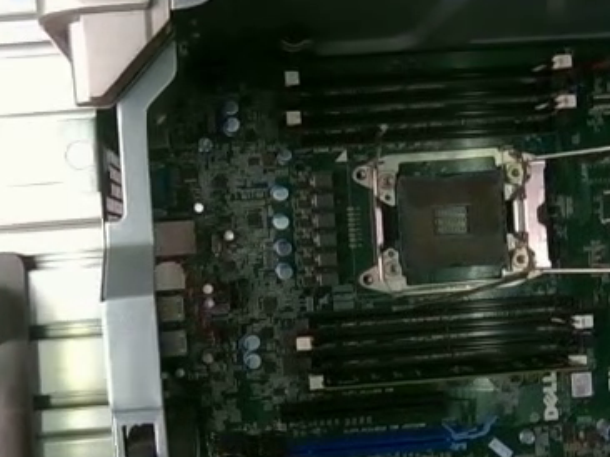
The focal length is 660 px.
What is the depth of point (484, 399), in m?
0.355
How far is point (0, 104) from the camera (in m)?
0.365
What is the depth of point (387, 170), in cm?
34.9
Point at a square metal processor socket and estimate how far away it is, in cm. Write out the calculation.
Pixel: (454, 224)
Edges: (400, 229), (506, 224)
Span in pixels = sqrt((506 - 400)^2 + (229 - 224)^2) = 106 px
True span: about 5.8 cm
Depth = focal length * true span / span in pixels = 660 * 5.8 / 106 = 36.1 cm
